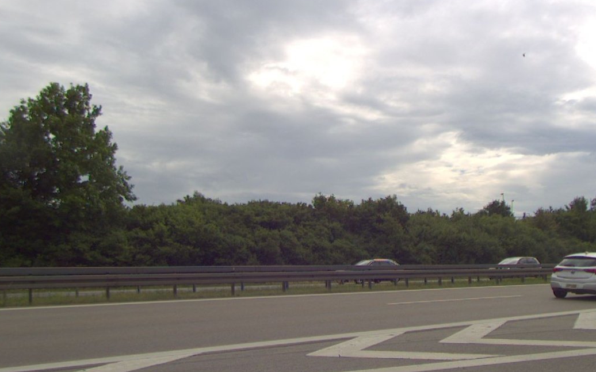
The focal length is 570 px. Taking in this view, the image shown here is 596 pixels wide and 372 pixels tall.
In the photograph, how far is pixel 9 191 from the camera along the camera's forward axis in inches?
1256

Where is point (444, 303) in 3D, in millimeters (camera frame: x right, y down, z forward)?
(3657, 2830, 13855)

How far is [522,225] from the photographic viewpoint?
65080 millimetres

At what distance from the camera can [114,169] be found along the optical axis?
127ft

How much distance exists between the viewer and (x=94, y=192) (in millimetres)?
34727

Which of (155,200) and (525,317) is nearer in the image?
(525,317)

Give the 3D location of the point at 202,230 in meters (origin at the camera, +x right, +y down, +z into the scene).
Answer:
(-6.39, 2.88, 37.92)

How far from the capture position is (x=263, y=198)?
47.9m

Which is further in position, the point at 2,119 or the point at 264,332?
the point at 2,119

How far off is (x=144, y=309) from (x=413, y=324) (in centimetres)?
598

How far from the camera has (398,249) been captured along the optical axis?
48.9 meters

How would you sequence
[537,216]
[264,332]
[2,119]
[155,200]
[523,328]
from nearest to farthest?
[264,332], [523,328], [2,119], [155,200], [537,216]

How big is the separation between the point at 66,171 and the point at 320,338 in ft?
94.1

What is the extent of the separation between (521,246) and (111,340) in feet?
190

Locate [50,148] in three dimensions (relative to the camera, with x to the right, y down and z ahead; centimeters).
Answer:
(-1462, -208, 3414)

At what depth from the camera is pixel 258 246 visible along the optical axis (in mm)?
40035

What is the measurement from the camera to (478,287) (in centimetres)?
2032

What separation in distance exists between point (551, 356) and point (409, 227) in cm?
4469

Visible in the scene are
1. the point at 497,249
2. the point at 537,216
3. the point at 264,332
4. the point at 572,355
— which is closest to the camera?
the point at 572,355

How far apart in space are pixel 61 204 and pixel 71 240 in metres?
2.16

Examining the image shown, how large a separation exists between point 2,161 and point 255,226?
55.3 ft

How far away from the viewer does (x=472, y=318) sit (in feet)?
36.6

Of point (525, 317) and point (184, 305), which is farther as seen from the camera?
point (184, 305)
